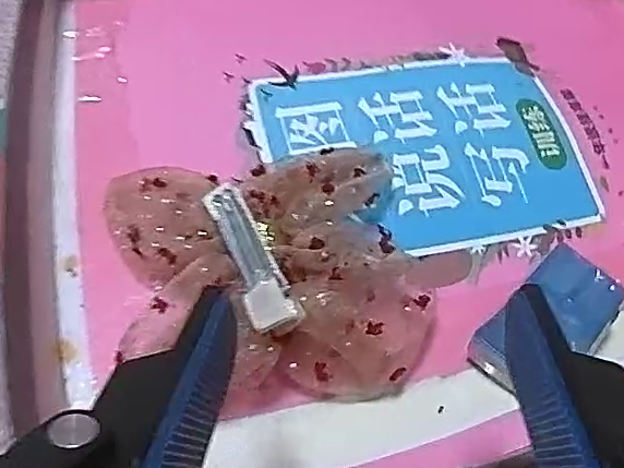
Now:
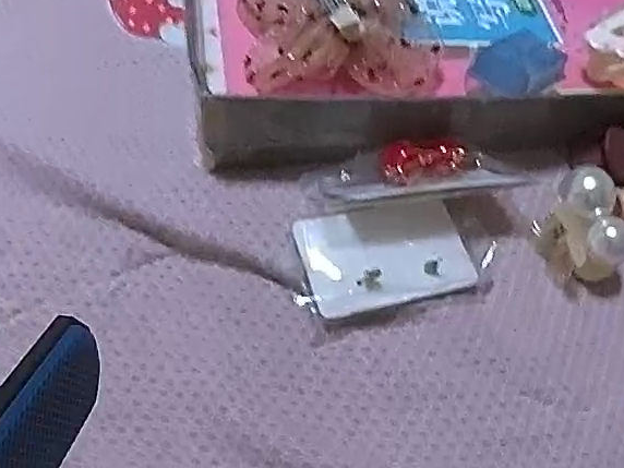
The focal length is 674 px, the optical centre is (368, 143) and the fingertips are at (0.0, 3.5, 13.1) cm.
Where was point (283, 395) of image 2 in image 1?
out of view
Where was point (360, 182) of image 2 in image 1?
out of view
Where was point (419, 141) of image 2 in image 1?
out of view
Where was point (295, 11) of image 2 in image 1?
[187, 266]
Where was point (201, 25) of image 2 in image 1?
[50, 256]
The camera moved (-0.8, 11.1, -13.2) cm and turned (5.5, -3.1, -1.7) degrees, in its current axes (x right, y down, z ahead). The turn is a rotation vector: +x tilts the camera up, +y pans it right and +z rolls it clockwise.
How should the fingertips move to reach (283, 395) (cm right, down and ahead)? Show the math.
Same point in image 1: out of view, so can't triangulate
Estimated depth ≈ 21.2 cm
Right of the camera ≈ -2.8 cm
Down from the camera ≈ 8.4 cm
Offset = (right, down, depth) - fingertips = (-2.8, 8.4, 21.2) - (0.0, 3.5, 13.1) = (-2.8, 4.9, 8.1) cm
Would closing now pinch that exact spot? no
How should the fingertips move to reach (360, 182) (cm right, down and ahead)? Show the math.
Same point in image 1: out of view, so can't triangulate
Estimated depth ≈ 26.8 cm
Right of the camera = (x - centre x) · depth / focal length = (360 - 368) · 26.8 / 674 = -0.3 cm
Down from the camera = (y - centre y) · depth / focal length = (182 - 143) · 26.8 / 674 = 1.6 cm
Offset = (right, down, depth) - fingertips = (-0.3, 1.6, 26.8) - (0.0, 3.5, 13.1) = (-0.3, -1.9, 13.7) cm
Would closing now pinch that exact spot? no
